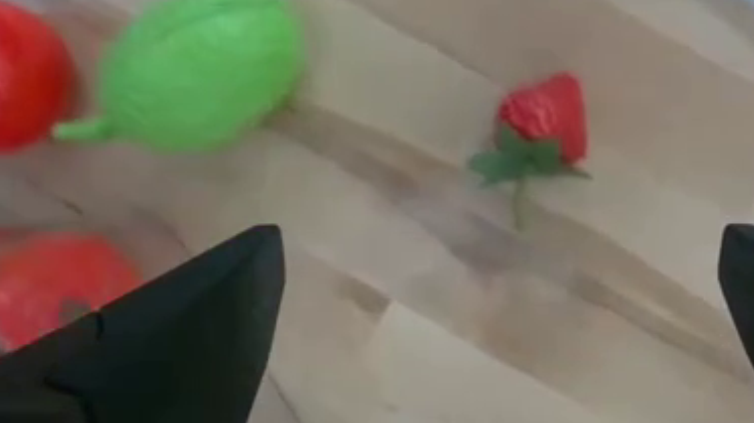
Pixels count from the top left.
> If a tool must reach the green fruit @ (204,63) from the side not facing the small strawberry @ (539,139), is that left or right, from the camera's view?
left
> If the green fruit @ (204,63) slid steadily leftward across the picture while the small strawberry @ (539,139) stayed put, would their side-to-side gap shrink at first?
no
